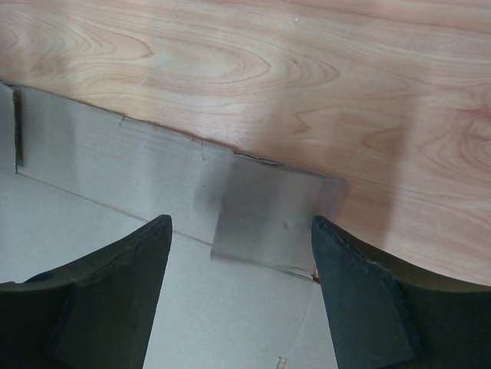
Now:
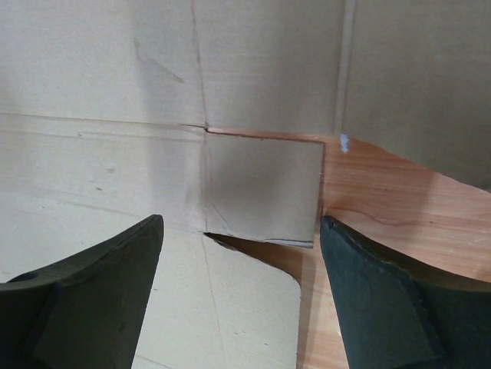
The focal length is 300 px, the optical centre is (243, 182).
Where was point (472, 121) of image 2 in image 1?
out of view
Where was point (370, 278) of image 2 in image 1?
on the gripper
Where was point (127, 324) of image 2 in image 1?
on the gripper
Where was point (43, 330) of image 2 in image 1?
on the gripper
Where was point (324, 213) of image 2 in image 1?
moved
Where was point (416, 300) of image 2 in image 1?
on the gripper
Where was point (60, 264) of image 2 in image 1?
on the gripper
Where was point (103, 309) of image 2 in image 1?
on the gripper
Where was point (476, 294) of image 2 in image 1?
on the gripper
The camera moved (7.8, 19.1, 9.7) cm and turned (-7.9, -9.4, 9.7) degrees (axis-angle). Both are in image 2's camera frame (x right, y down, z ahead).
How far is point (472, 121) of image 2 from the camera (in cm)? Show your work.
Same point in image 1: out of view, so can't triangulate
Depth by eye ≈ 10.9 cm
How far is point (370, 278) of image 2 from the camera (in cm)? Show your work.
Same point in image 1: it moves with the camera, so can't triangulate
Depth by eye ≈ 9.1 cm
